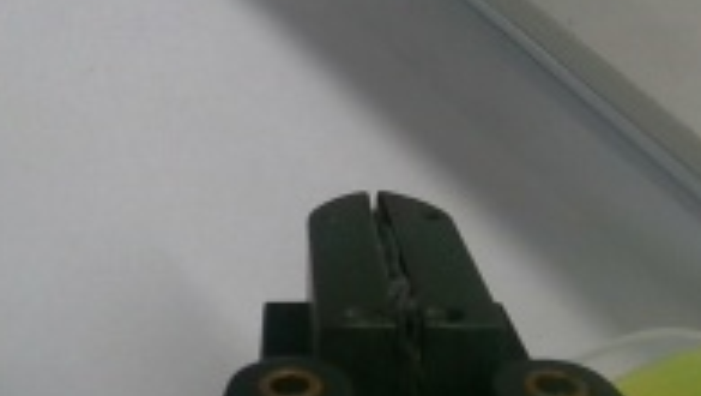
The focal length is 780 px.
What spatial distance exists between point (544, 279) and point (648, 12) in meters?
0.067

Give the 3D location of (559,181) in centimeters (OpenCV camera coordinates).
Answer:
(4.7, -0.4, 18.0)

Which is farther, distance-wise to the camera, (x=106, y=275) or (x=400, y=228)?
(x=106, y=275)

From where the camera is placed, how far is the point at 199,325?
0.519 feet

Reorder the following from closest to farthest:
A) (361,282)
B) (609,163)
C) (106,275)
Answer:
(361,282) → (106,275) → (609,163)

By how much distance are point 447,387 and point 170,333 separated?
9.1 cm

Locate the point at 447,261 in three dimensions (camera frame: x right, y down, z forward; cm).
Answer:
(1.1, 0.8, 9.3)

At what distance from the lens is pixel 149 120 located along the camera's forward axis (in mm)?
178

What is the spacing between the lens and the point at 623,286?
0.558 feet

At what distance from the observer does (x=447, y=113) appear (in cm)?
18.5

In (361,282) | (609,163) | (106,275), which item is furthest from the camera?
(609,163)

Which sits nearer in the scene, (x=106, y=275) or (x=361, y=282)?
(x=361, y=282)

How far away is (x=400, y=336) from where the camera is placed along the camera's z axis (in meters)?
0.082

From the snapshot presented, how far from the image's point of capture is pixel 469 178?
0.586 feet

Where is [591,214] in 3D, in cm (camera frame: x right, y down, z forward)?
(5.3, 0.4, 17.7)

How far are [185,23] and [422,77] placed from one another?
0.194 ft

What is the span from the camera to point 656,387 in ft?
0.500

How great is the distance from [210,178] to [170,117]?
18mm

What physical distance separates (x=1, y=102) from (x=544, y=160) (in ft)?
0.412

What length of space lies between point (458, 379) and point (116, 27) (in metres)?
0.141

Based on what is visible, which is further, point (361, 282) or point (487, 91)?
point (487, 91)

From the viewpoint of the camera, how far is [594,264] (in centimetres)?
17.2

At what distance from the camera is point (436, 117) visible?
0.606 ft
